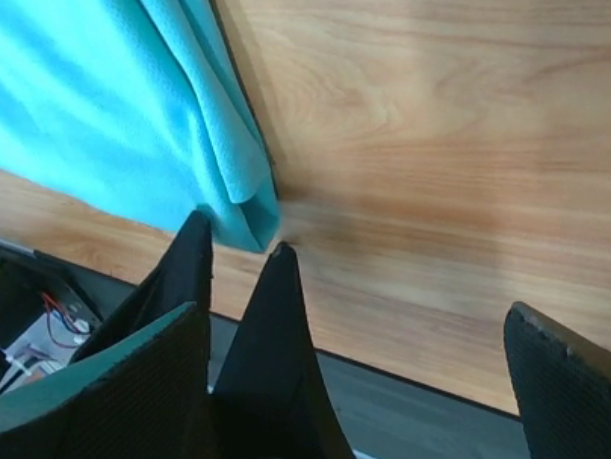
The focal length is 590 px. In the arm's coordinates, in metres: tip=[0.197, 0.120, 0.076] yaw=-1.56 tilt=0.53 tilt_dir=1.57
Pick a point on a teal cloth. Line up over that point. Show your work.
Teal cloth: at (55, 53)
Going straight down, the gripper lands at: (458, 169)
Offset right in the picture ≈ -0.150 m
Offset up in the picture ≈ 0.011 m
Picture right, in the arm's axes = (cos(yaw), sin(yaw)) = (cos(-1.56), sin(-1.56)) = (0.011, -1.000)
Picture up, in the arm's axes = (-sin(yaw), cos(yaw)) = (1.000, 0.011)
Move = offset right × picture right + offset up × picture up = -0.150 × (0.011, -1.000) + 0.011 × (1.000, 0.011) = (0.009, 0.150) m
Target = tip + move = (0.197, 0.120) + (0.009, 0.150) = (0.206, 0.270) m
Length of the move = √(0.009² + 0.150²) = 0.150 m
Lined up before moving (within 0.02 m)? 0.150 ≥ 0.02, so no
